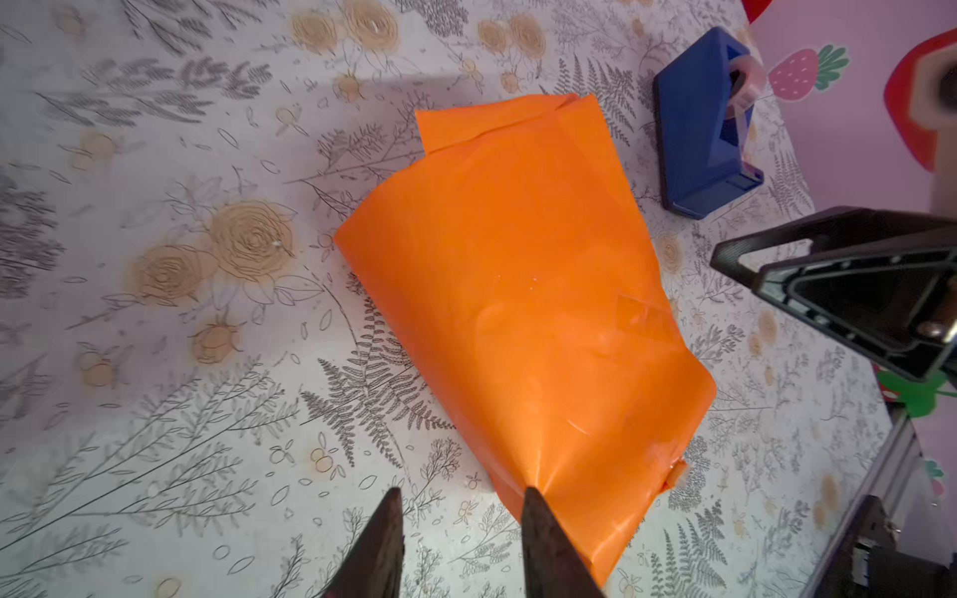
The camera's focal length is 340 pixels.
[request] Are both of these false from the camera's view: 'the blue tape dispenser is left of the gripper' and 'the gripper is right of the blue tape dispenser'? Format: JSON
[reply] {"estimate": "yes"}
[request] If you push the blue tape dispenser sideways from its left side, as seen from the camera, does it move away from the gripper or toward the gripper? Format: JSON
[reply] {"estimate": "away from the gripper"}
